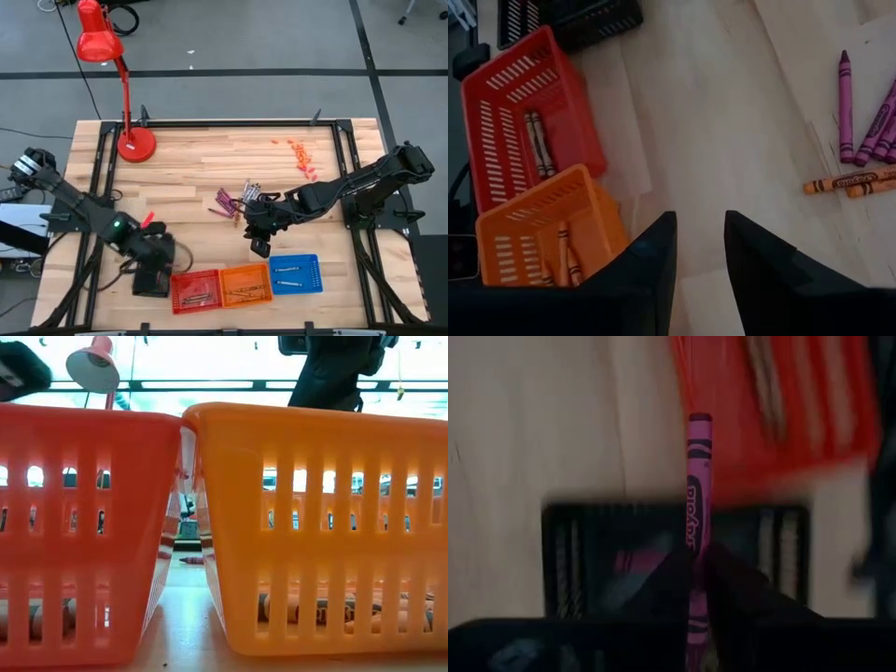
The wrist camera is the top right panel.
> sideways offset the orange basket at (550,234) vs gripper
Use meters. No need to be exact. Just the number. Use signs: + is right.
-0.13
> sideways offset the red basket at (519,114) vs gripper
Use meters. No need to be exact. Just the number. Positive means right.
-0.18
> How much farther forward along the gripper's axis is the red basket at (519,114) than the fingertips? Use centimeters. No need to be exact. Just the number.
24
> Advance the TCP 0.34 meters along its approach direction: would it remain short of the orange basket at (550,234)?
no
